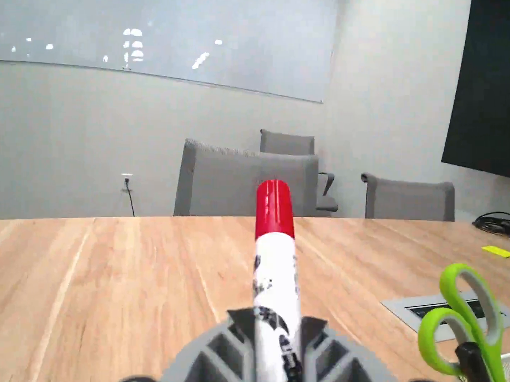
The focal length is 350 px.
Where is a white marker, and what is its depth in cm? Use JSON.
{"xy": [276, 294], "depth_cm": 11.5}
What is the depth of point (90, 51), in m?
2.067
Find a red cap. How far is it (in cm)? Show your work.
Pixel: (272, 196)
Edges: (256, 209), (292, 208)
Apparent span = √((292 - 256)² + (209 - 208)²) = 36 px
Actual span ≈ 1.7 cm
Depth = focal length × actual span / apparent span = 350 × 1.7 / 36 = 16.5 cm
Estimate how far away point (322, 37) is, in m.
2.559
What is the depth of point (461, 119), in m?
1.406
